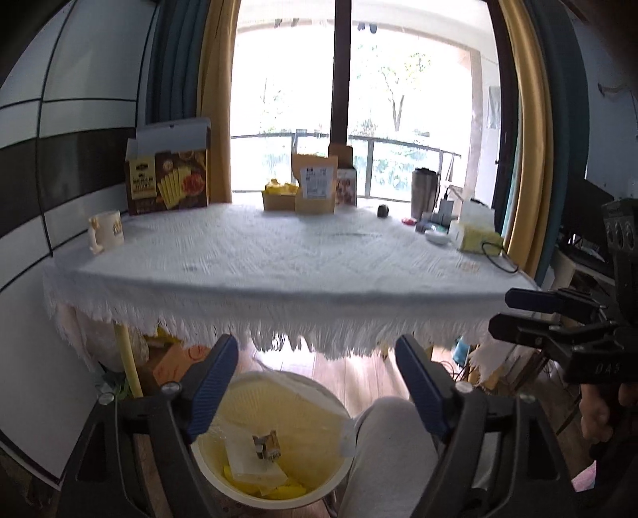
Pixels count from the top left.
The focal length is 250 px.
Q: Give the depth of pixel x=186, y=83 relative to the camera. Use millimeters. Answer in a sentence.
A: The camera is separated from pixel x=186, y=83 by 640mm.
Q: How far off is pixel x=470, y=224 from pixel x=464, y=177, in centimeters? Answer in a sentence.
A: From pixel x=464, y=177 to pixel x=470, y=224 it is 195cm.
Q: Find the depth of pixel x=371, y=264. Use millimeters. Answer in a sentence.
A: In camera coordinates, pixel x=371, y=264 has a depth of 417mm.
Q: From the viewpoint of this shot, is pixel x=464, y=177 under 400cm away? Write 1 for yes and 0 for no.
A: 1
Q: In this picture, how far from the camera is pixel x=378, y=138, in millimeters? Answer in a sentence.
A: The camera sees pixel x=378, y=138 at a depth of 2103mm.
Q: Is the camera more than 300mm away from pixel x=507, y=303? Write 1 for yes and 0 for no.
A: 0
